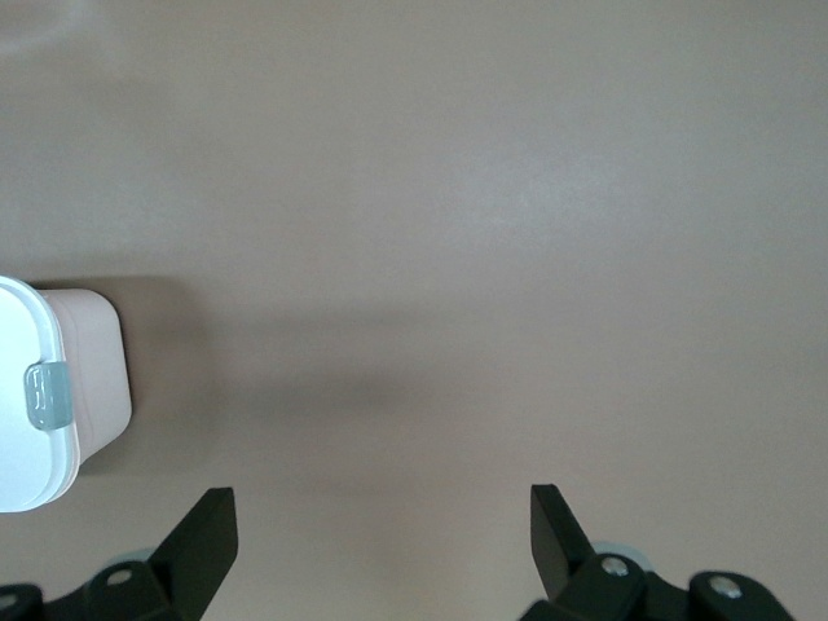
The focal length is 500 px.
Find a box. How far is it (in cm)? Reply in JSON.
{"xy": [44, 396], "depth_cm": 48.2}
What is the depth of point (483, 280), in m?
0.59
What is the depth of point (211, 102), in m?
0.59
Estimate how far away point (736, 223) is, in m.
0.56
